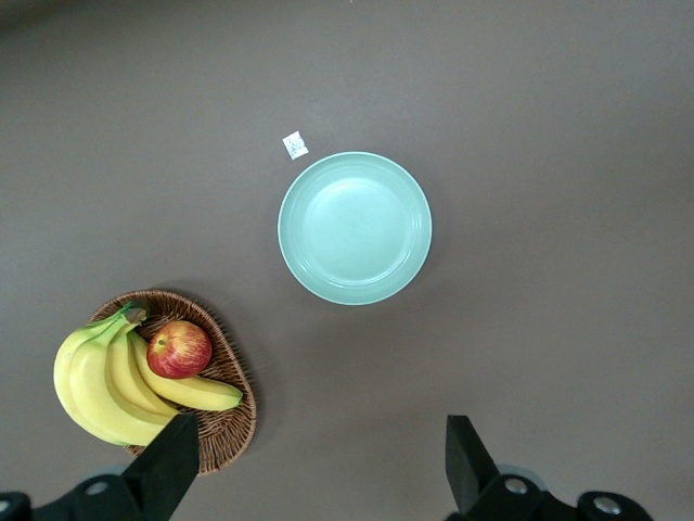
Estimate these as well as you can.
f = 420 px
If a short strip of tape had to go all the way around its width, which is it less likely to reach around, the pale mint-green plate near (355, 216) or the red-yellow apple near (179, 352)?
the pale mint-green plate
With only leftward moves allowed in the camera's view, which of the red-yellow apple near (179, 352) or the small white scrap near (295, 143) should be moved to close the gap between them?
the small white scrap
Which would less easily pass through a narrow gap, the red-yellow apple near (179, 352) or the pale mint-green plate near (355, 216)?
the pale mint-green plate
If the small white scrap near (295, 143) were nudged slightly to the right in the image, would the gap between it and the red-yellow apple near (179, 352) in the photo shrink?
no
